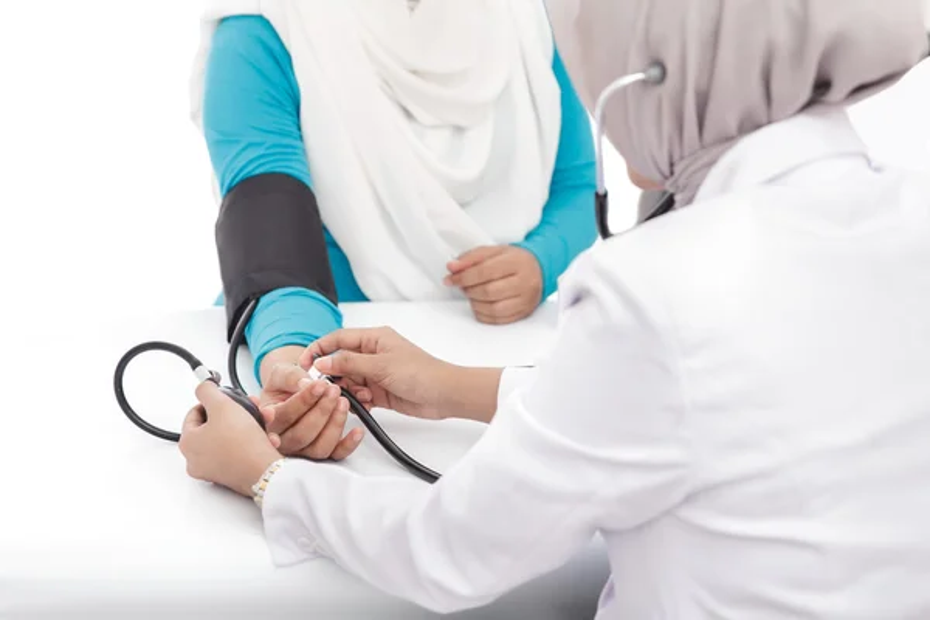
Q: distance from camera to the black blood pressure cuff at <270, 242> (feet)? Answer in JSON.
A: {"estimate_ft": 4.8}
